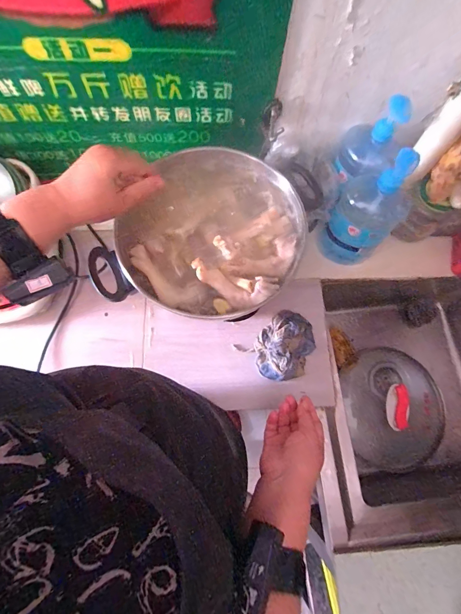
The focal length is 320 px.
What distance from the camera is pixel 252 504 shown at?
0.38m

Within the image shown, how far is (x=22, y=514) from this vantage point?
0.589ft

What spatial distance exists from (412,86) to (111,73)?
49.7 centimetres

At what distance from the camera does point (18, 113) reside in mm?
573

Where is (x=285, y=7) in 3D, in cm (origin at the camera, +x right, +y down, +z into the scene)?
(7.4, -40.2, 42.7)

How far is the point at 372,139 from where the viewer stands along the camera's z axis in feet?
1.92

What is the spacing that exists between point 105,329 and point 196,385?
8.96 inches

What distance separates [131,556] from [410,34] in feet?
2.25

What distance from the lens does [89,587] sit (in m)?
0.17

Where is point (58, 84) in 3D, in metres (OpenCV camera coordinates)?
(-0.282, -0.364, 0.521)

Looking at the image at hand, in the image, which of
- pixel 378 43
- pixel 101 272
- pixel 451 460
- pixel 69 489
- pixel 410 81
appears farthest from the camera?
pixel 451 460

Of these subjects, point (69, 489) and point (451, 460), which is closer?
point (69, 489)

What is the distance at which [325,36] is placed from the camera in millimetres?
466

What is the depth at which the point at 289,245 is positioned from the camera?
558 mm

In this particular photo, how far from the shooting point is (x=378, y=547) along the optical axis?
586 millimetres

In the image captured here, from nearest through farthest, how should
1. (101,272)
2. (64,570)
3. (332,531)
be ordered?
1. (64,570)
2. (332,531)
3. (101,272)

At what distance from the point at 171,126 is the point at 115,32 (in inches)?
6.65

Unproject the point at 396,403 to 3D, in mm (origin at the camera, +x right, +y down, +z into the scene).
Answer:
(446, 258, 852)

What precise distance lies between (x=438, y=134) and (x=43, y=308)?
0.80 m

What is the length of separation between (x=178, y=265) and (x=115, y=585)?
44.1 centimetres

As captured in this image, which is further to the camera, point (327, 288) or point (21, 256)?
point (327, 288)

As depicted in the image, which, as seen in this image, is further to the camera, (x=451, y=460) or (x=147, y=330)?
(x=451, y=460)

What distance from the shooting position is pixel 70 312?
2.240 ft
